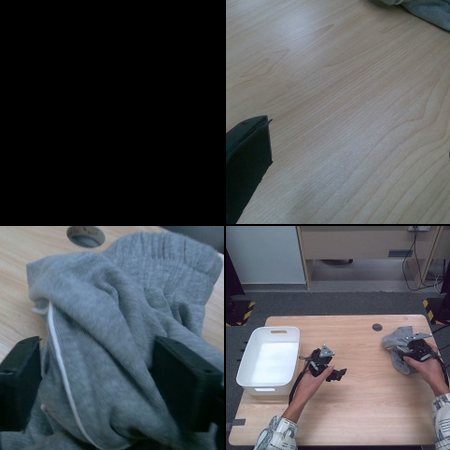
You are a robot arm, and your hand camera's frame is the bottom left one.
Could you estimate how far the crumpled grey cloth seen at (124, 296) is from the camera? Along the camera's viewing axis, the crumpled grey cloth seen at (124, 296) is 11.3 centimetres out.
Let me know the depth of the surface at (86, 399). The distance between the lens and the surface at (86, 399) is 8.7 centimetres.
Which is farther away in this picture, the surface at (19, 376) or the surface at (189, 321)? Checking the surface at (19, 376) against the surface at (189, 321), the farther from the camera turns out to be the surface at (189, 321).
